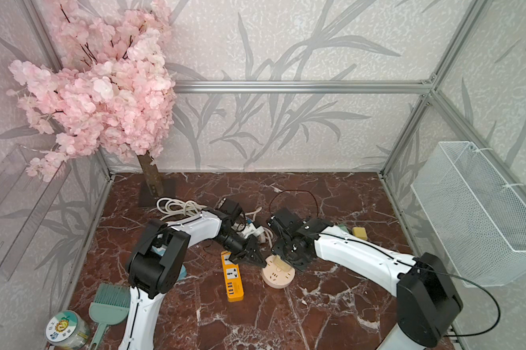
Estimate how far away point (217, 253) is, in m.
0.988
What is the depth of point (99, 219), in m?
1.096
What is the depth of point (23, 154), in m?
0.781
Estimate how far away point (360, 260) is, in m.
0.529
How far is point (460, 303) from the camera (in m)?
0.483
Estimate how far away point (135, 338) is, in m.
0.617
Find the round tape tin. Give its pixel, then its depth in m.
(68, 330), 0.753 m
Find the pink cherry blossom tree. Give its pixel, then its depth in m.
(111, 92), 0.592 m
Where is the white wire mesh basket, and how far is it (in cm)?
(488, 231), 63.1 cm
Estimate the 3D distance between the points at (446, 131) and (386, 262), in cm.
68.0
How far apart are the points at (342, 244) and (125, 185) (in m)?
0.909
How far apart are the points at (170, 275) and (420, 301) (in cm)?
42.5
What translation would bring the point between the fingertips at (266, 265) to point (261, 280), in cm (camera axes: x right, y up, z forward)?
-1.1, -5.5, 3.3
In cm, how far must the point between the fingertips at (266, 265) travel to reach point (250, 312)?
14.5
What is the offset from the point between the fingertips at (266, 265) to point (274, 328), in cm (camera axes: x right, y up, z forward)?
1.7, -16.8, -5.4
